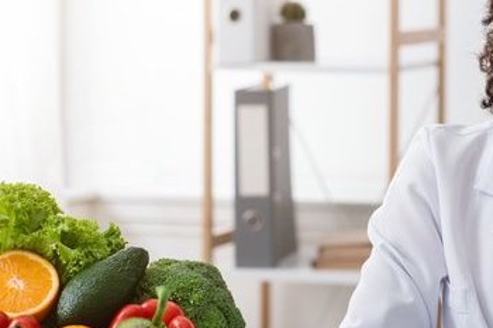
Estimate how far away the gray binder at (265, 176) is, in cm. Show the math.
Opposite edges: (266, 86), (265, 268)
Real size ≈ 24.7 cm
Apparent size = √((266 - 265)² + (268 - 86)²) = 182 px
Focal length ≈ 2690 px
Depth = focal length × real size / apparent size = 2690 × 24.7 / 182 = 365.1 cm
